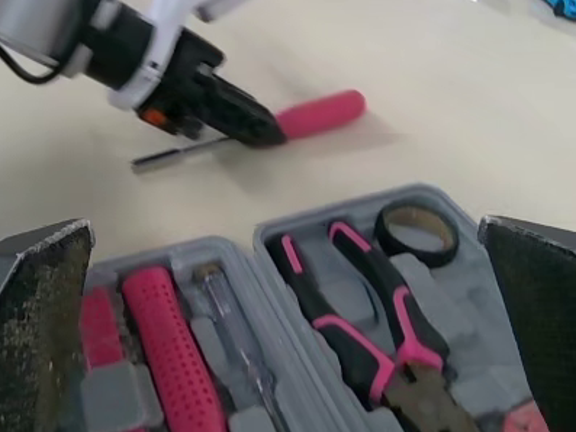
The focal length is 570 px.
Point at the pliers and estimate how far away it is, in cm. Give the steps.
Position in the image: (404, 383)
Endpoints: (358, 397), (444, 341)
Apparent size = √((444 − 358)² + (397 − 341)²) = 103 px
Real size ≈ 4.4 cm
Depth = focal length × real size / apparent size = 570 × 4.4 / 103 = 24.3 cm
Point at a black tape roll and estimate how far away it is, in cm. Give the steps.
Position in the image: (408, 213)
Endpoints: (378, 219), (458, 246)
Apparent size = √((458 − 378)² + (246 − 219)²) = 84 px
Real size ≈ 4.2 cm
Depth = focal length × real size / apparent size = 570 × 4.2 / 84 = 28.5 cm
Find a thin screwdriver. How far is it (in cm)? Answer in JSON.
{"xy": [234, 329], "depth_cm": 25.6}
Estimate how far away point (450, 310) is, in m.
0.256
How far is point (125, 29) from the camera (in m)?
0.311
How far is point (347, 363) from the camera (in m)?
0.236
